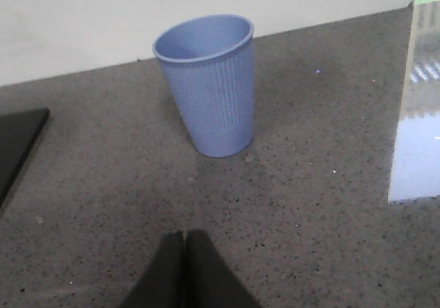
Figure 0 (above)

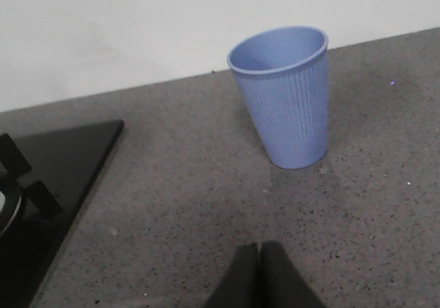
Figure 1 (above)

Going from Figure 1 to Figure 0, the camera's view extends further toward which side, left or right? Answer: Right.
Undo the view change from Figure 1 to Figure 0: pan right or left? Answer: Left.
